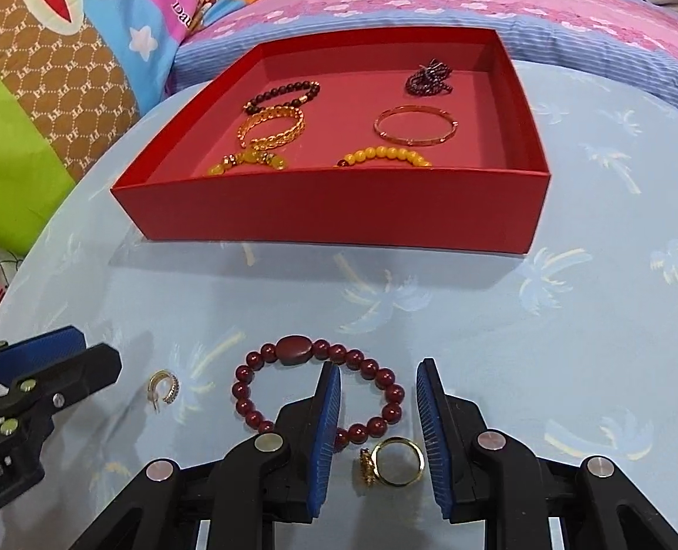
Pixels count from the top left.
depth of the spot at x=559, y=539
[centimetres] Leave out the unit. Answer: 8.8
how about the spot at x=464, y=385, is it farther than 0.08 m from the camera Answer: Yes
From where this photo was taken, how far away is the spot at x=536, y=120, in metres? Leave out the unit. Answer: 0.233
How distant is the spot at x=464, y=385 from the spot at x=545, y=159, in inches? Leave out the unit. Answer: 3.9
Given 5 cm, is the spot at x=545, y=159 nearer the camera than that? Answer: No
